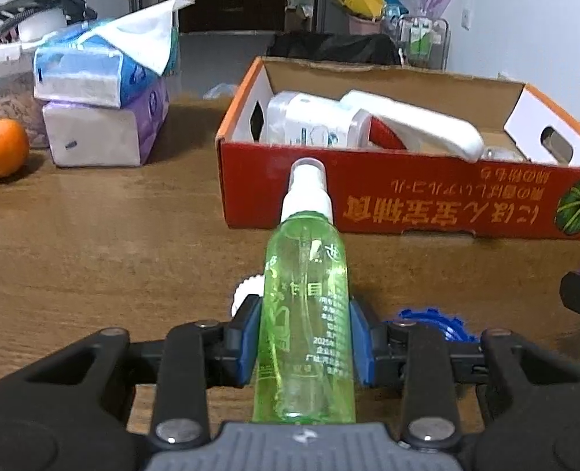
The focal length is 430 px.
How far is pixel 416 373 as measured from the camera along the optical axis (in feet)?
0.270

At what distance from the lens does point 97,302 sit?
0.845 feet

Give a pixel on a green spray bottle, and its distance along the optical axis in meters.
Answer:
[307,316], 0.131 meters

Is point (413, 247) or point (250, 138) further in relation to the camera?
point (250, 138)

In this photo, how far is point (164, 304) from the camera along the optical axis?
261 millimetres

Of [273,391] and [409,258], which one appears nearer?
[273,391]

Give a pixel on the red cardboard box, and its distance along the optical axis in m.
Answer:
(425, 206), 0.301 m

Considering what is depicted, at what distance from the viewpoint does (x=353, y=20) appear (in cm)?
245.2

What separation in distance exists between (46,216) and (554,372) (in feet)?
1.203

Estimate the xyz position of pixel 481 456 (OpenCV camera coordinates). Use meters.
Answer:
(0.027, 0.033, 0.053)

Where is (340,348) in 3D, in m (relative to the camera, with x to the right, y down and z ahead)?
(0.015, 0.034, 0.125)

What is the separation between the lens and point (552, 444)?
0.051 meters

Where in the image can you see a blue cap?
(430,320)

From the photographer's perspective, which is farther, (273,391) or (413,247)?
(413,247)

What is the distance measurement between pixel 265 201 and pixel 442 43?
1.873 metres

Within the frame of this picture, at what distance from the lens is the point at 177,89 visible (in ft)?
9.081

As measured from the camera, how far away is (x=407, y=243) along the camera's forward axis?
1.022ft

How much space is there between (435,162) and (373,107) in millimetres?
98

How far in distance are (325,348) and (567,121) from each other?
0.394 metres

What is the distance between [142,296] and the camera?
26.4 cm
